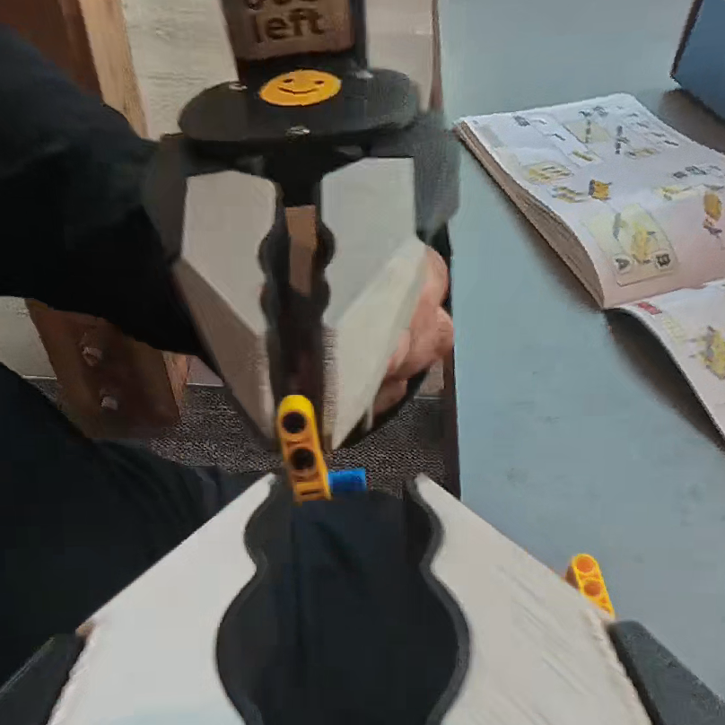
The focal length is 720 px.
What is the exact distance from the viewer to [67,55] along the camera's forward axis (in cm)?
89.2

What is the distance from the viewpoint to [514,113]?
52.4cm

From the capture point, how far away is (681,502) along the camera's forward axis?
29.9cm

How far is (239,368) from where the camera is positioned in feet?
0.547

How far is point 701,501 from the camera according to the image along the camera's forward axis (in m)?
0.301

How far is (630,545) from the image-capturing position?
282 mm
